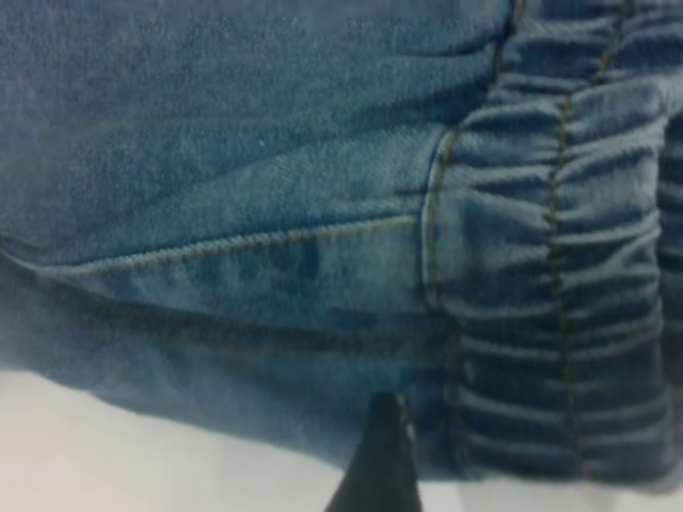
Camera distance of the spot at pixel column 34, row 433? 20.6 centimetres
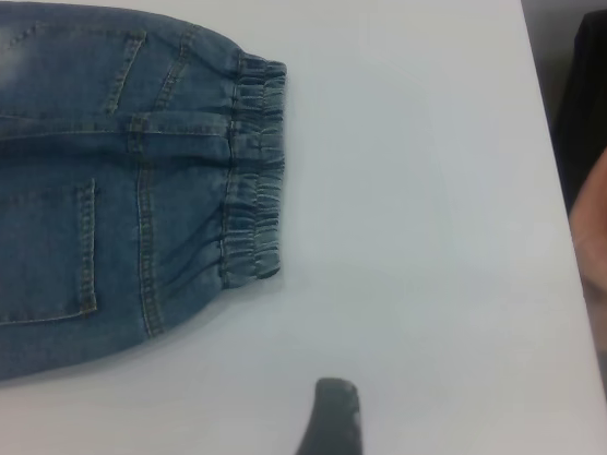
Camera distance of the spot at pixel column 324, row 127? 53.8 centimetres
